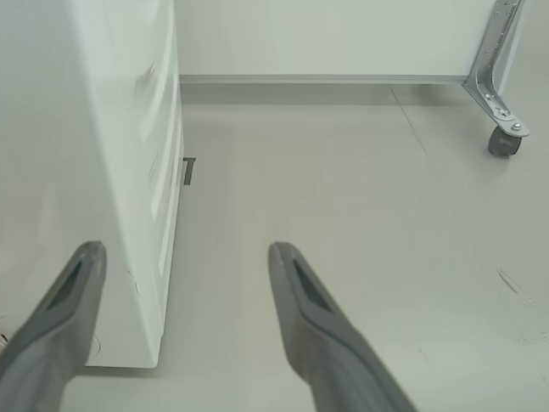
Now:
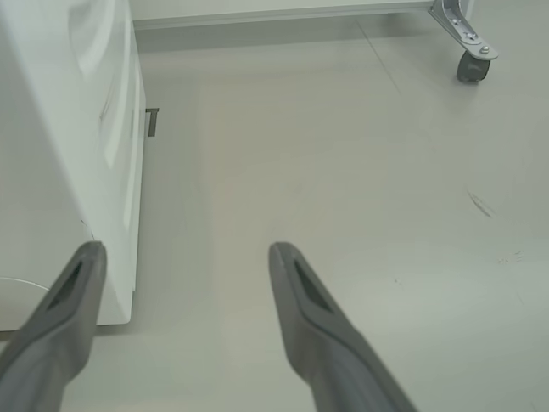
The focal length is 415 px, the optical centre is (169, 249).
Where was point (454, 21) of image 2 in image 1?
[487, 96]
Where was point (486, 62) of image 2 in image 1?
[518, 139]
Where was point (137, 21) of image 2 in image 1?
[182, 75]
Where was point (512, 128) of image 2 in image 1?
[542, 205]
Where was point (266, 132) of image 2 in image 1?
[297, 189]
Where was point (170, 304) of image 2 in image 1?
[195, 352]
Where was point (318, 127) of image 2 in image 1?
[348, 189]
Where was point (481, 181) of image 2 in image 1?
[508, 256]
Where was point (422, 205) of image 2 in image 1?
[448, 275]
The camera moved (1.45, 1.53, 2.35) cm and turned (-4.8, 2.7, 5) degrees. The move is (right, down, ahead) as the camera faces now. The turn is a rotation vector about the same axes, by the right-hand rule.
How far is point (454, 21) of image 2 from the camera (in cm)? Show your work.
In image 1: (487, 96)
Lens distortion: too large to triangulate
Depth by eye ≈ 72.3 cm
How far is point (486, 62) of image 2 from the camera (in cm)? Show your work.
In image 1: (518, 139)
Lens distortion: too large to triangulate
Depth by eye ≈ 66.1 cm
